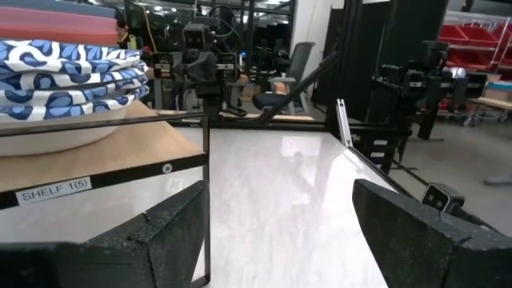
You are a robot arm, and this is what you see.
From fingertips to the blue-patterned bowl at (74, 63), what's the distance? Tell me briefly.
The distance from the fingertips to the blue-patterned bowl at (74, 63) is 16.5 cm.
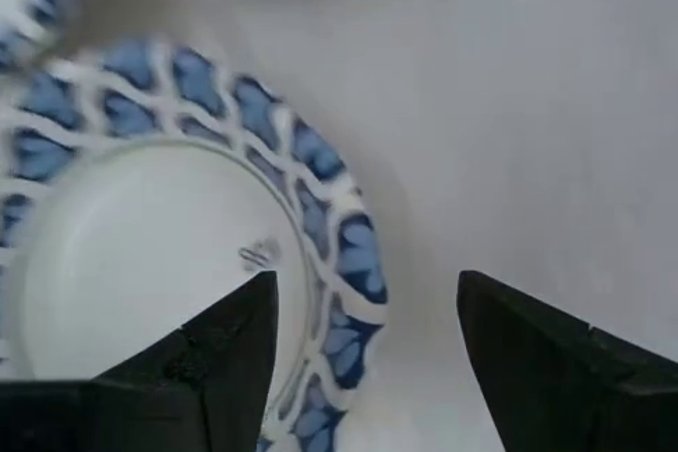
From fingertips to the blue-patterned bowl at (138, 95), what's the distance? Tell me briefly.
The distance from the fingertips to the blue-patterned bowl at (138, 95) is 12.6 cm.
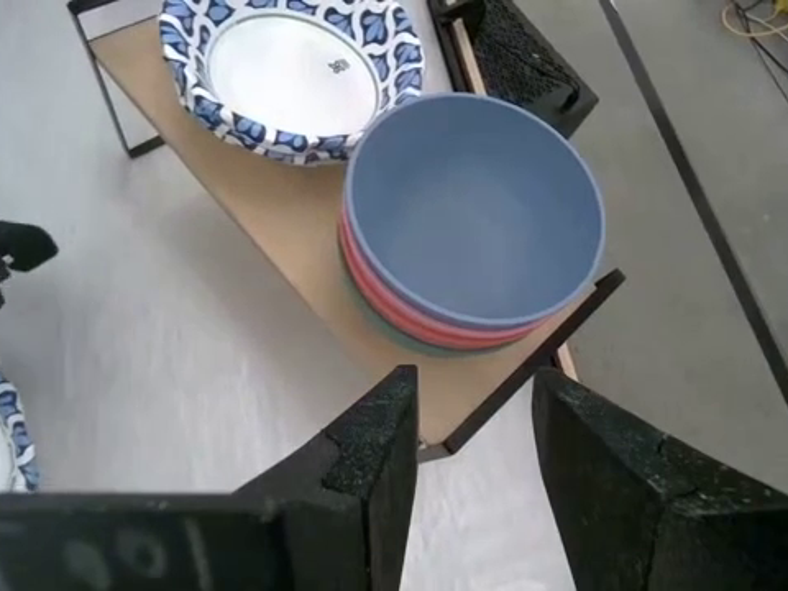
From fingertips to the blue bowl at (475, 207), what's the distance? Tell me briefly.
The distance from the fingertips to the blue bowl at (475, 207) is 25.2 cm.
